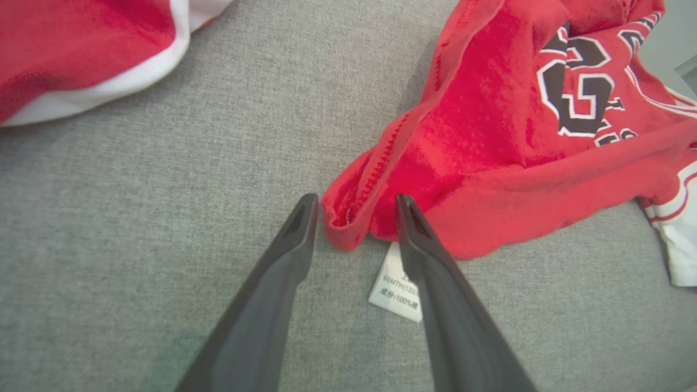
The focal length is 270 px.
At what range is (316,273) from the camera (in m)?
0.10

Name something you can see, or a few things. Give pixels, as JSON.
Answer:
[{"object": "jersey", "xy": [490, 141]}]

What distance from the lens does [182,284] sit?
8.9 cm

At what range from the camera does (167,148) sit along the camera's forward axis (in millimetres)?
99

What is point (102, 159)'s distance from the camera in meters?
0.09

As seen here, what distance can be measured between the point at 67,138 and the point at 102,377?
81mm

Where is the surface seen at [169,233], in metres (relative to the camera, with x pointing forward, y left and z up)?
(0.092, 0.063, -0.016)

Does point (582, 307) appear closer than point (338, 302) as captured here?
No

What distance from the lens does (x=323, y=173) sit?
116 millimetres

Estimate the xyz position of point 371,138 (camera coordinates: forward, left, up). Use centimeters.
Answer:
(12.9, -1.1, 2.4)

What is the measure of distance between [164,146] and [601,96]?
0.799ft

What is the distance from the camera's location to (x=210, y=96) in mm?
110

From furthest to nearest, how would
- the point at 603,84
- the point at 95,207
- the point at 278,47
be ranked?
the point at 603,84, the point at 278,47, the point at 95,207

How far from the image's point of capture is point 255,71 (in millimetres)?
121

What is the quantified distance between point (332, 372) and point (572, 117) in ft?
0.62

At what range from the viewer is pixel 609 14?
18.2 centimetres

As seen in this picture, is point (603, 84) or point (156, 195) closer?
point (156, 195)

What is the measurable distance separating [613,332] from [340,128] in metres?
0.19
